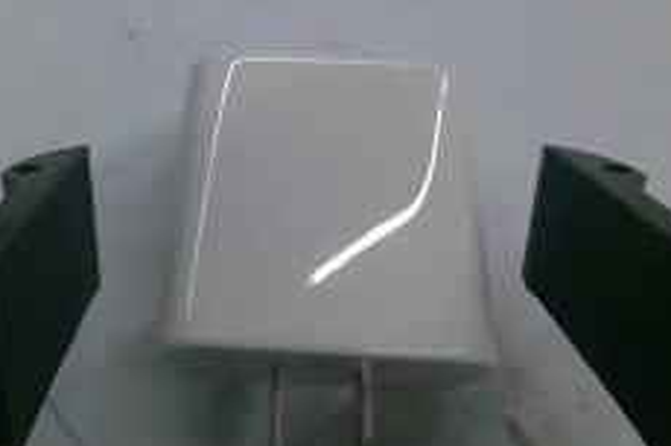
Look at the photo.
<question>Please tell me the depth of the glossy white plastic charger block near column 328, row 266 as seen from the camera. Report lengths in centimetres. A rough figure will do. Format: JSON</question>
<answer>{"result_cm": 9}</answer>
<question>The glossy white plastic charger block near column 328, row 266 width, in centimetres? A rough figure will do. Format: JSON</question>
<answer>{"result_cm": 4}</answer>
